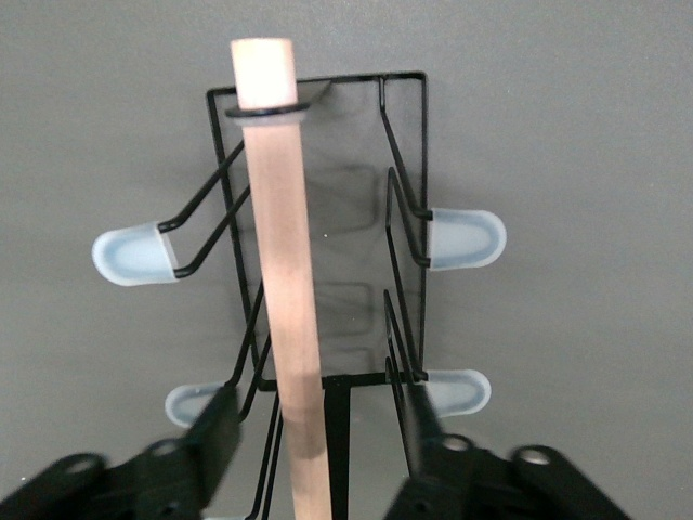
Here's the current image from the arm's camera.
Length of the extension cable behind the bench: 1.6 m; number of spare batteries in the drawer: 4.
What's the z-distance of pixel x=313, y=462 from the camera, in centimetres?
14.1 cm.
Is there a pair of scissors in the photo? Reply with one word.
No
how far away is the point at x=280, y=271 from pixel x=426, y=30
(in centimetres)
20.0 cm.
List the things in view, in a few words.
Wooden rod, black wire rack with translucent tips, black gripper fingers, grey surface
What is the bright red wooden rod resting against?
The rod is pale, unpainted wood; it's against a black wire rack.
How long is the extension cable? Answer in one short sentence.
The extension cable is 1.6 m long.
